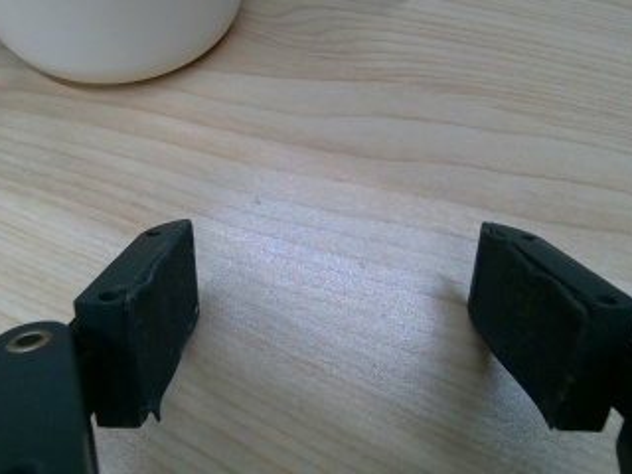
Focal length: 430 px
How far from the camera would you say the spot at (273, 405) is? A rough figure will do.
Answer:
0.10 meters.
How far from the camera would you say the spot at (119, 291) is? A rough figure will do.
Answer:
0.06 meters.
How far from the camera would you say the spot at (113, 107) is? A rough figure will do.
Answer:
0.14 meters.
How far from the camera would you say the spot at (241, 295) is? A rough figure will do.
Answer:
0.11 meters.
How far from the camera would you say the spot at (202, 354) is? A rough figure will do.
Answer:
0.10 meters.
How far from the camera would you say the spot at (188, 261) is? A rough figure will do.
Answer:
0.09 meters.
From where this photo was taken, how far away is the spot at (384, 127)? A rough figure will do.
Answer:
0.14 meters.
